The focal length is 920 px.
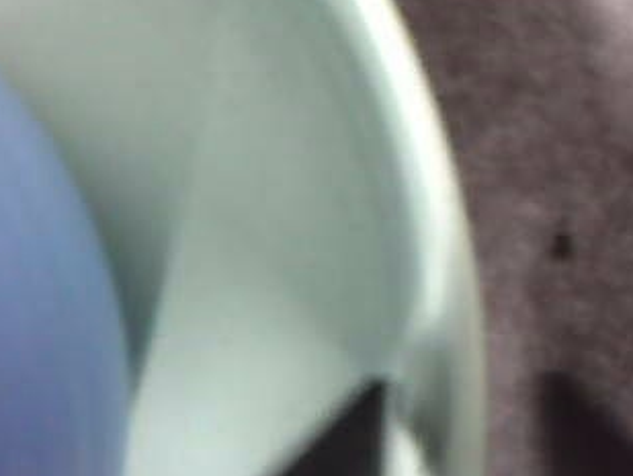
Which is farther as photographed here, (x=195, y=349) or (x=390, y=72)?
(x=195, y=349)

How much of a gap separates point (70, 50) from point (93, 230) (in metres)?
0.035

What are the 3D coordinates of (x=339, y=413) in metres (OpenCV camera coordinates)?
(0.003, 0.021, 0.111)

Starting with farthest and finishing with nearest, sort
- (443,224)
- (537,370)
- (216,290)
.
1. (216,290)
2. (537,370)
3. (443,224)

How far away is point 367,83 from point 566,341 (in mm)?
43

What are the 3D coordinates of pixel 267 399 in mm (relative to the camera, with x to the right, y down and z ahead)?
(-7, 24, 143)

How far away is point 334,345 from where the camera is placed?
13.6 cm

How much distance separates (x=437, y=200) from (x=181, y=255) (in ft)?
0.187

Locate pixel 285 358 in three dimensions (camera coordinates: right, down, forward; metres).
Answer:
(-0.004, 0.018, 0.141)

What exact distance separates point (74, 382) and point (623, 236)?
6.9 cm

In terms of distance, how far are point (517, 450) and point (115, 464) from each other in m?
0.055

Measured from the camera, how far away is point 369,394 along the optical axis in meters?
0.115

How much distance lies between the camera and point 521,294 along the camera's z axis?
12.3 centimetres

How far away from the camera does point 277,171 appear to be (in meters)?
0.137

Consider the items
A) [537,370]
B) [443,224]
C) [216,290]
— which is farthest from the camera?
[216,290]

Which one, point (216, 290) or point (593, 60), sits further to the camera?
point (216, 290)

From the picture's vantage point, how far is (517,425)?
12.6 centimetres

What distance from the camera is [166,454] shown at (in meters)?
0.152

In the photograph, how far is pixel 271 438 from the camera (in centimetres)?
14.4

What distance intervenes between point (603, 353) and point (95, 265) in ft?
0.218

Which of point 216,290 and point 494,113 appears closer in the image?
point 494,113

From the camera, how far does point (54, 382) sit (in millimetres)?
108

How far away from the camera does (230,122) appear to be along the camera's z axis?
14.0cm
